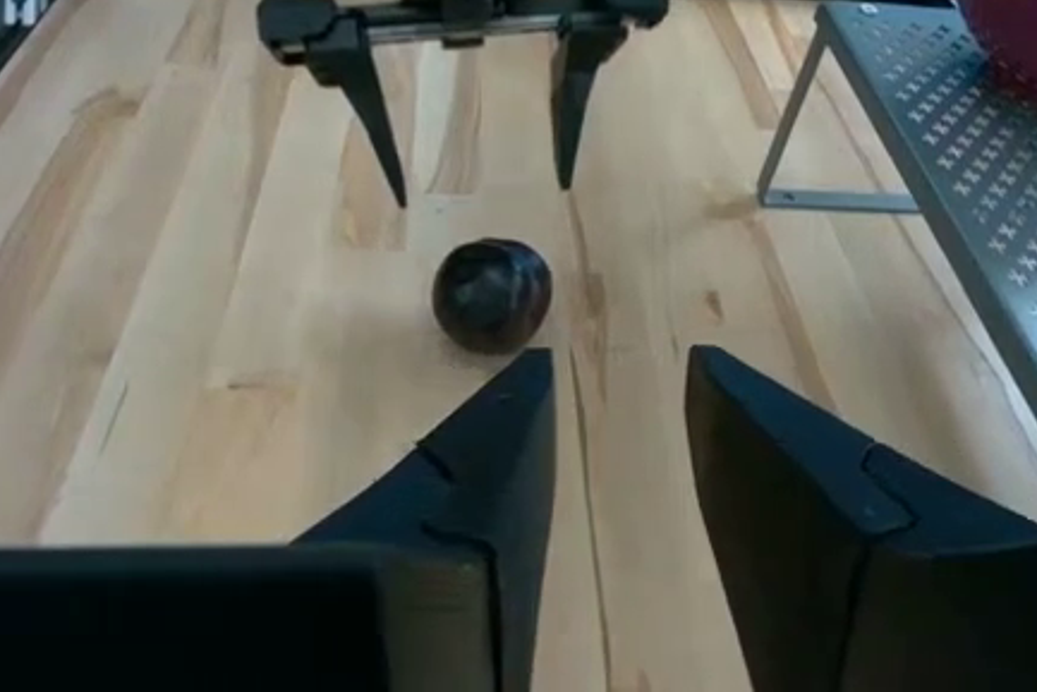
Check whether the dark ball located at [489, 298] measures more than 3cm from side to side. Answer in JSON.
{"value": true}
